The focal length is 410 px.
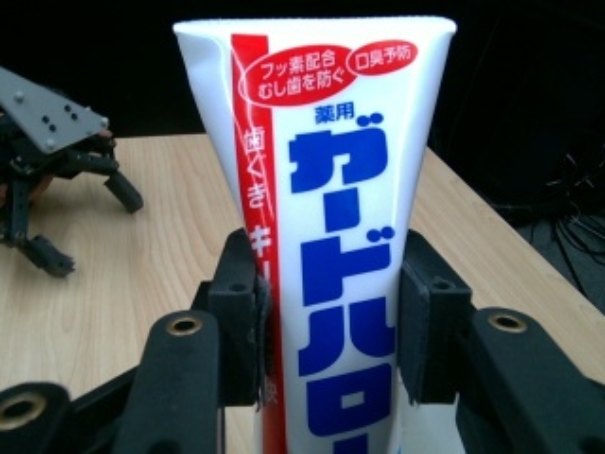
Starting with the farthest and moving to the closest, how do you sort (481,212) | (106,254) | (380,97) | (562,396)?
(481,212) → (106,254) → (380,97) → (562,396)

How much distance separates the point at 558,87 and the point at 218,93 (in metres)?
1.51

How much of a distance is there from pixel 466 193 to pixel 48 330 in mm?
480

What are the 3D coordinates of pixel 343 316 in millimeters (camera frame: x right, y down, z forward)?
(8, 18, 84)

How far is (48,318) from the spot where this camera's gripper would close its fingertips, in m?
0.28

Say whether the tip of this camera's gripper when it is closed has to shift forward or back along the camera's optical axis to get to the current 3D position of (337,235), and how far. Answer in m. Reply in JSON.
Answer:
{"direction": "back", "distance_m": 0.033}

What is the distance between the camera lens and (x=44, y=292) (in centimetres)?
32.1

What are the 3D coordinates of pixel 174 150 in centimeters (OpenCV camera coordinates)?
(-15.6, -9.4, 49.7)

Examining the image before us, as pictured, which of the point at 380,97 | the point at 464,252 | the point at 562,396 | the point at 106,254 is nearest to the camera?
the point at 562,396

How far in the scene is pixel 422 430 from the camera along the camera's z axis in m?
0.29

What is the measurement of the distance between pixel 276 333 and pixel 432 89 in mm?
56

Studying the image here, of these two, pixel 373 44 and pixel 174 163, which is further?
pixel 174 163

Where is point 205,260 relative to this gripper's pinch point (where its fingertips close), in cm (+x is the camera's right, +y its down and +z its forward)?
(-9.5, 2.4, 26.3)

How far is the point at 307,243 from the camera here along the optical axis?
7.9cm

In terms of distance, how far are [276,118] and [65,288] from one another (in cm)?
32.3

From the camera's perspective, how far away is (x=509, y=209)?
60.35 inches

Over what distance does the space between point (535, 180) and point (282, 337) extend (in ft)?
5.24

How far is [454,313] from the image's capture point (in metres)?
0.07

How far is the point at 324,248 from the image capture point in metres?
0.08

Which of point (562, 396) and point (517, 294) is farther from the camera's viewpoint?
point (517, 294)

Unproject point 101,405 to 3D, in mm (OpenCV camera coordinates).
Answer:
(-30, 27, 61)

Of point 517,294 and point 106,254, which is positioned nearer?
point 106,254

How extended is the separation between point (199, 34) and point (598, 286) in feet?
5.84

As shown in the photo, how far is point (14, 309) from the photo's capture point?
0.30 meters

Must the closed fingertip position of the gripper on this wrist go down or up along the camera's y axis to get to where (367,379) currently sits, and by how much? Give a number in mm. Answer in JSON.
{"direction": "down", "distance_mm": 26}

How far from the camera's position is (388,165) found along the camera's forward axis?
7.8cm

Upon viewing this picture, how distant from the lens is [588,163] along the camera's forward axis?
157.0 centimetres
